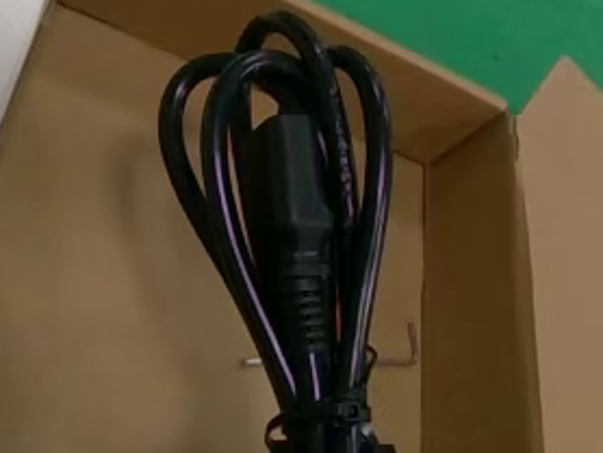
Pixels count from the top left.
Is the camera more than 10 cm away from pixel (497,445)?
Yep
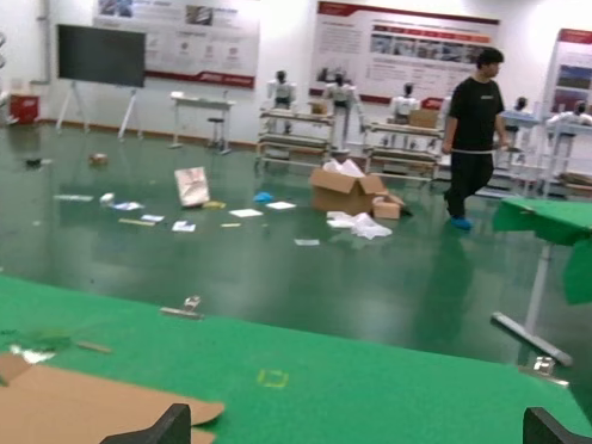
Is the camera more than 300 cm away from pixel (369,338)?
Nope
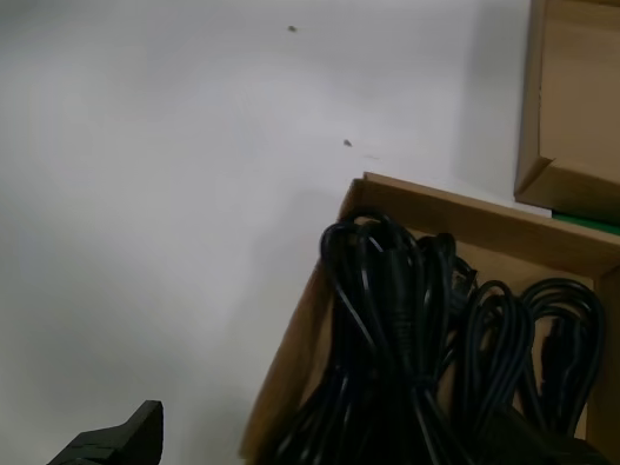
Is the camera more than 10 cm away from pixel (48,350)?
Yep
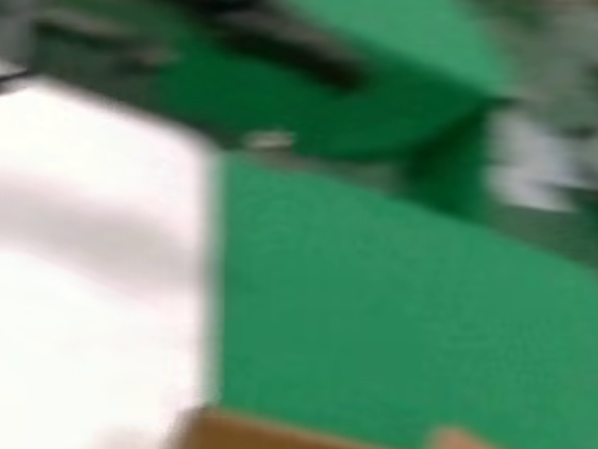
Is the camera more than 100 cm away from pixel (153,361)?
Nope
